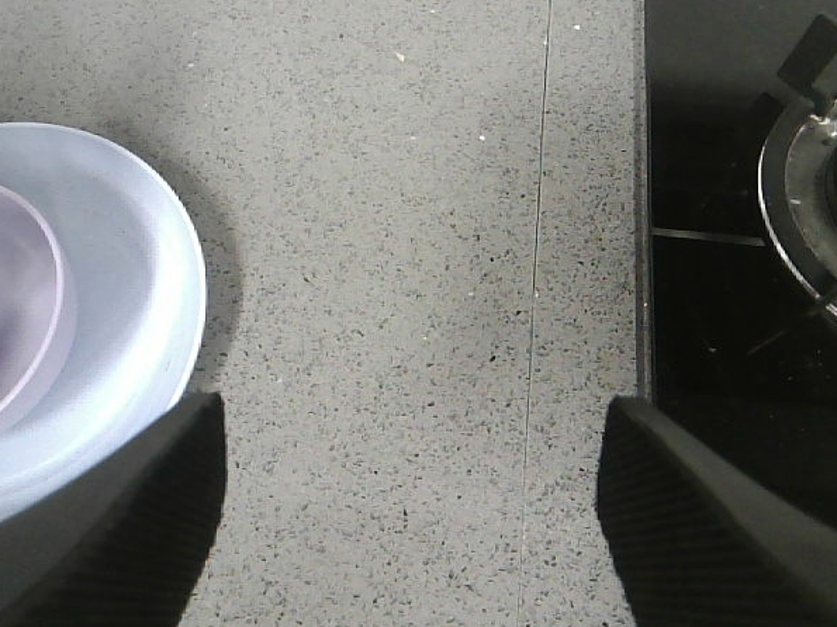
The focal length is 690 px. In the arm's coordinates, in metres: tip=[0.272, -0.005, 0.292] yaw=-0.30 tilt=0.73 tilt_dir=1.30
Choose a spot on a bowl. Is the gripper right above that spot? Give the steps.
Bowl: at (20, 283)
Going straight down, the gripper lands at: (419, 502)
Gap right in the picture ≈ -0.202 m
Gap up in the picture ≈ 0.103 m
Picture right, in the arm's axes = (cos(yaw), sin(yaw)) = (cos(-0.30), sin(-0.30)) = (0.955, -0.296)
Picture up, in the arm's axes = (-sin(yaw), cos(yaw)) = (0.296, 0.955)
Move = gap right × picture right + gap up × picture up = -0.202 × (0.955, -0.296) + 0.103 × (0.296, 0.955) = (-0.162, 0.158) m
Goal = tip + move = (0.272, -0.005) + (-0.162, 0.158) = (0.110, 0.153) m
Distance to move = √((-0.162)² + 0.158²) = 0.226 m
Lined up (within 0.02 m)? 0.226 ≥ 0.02, so no
